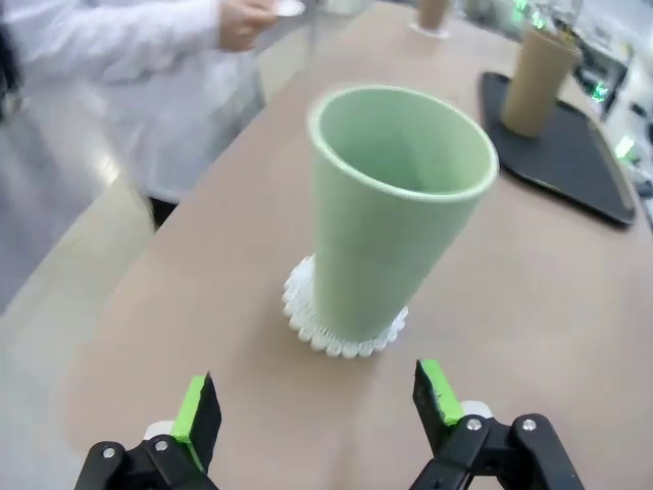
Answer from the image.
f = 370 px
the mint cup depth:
14cm
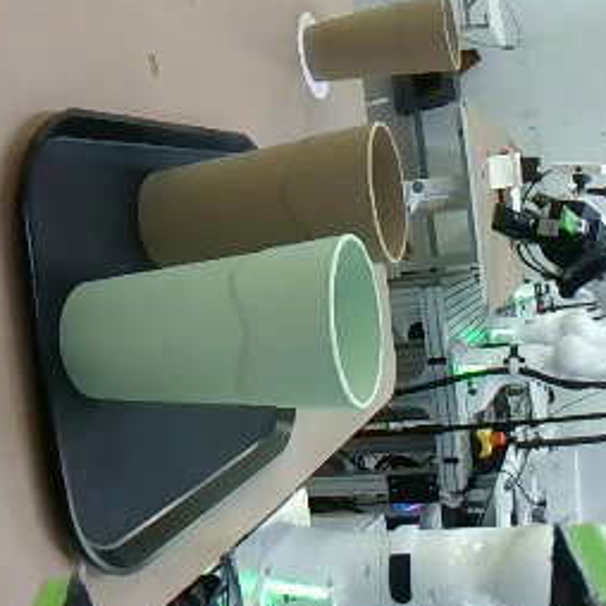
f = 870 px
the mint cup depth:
40cm
